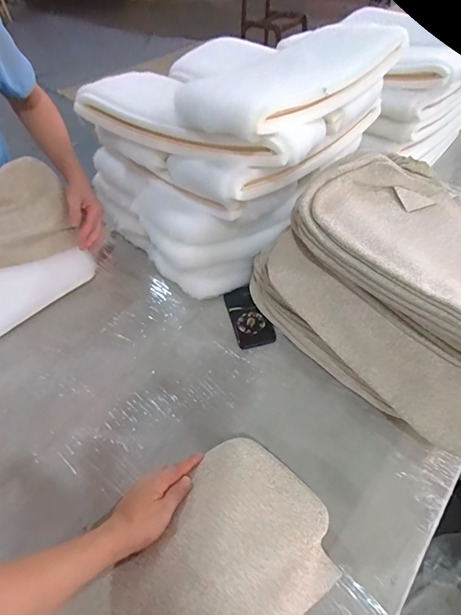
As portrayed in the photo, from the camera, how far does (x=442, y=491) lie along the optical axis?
61.8cm

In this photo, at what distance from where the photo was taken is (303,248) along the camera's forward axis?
0.663 metres

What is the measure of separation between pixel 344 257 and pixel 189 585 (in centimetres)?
46.2

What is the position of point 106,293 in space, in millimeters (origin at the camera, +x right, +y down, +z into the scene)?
(-307, -35, 972)

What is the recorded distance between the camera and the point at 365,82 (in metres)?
0.716

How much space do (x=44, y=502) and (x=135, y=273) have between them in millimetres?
547

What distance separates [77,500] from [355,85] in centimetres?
85.1

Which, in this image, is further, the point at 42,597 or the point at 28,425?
the point at 28,425

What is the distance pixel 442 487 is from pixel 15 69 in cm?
108.0

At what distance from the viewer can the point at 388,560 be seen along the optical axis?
551 millimetres

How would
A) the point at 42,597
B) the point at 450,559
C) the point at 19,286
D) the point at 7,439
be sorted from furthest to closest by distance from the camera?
the point at 450,559 > the point at 19,286 > the point at 7,439 > the point at 42,597

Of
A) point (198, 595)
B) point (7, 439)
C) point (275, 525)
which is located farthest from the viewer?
point (7, 439)

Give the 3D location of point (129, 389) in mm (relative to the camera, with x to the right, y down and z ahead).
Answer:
(-197, 160, 762)

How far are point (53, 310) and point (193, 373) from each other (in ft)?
1.300

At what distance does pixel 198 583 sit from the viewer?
0.467 metres

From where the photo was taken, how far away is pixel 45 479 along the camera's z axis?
0.658 m

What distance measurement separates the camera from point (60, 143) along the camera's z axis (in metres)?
0.903

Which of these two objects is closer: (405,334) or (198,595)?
(198,595)

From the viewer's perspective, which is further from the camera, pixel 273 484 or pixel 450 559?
pixel 450 559

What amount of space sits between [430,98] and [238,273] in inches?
23.60

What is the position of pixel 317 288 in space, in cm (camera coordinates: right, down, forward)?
(14.3, -3.2, 64.4)

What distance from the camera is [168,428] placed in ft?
2.316

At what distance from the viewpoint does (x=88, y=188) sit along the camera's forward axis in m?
0.923
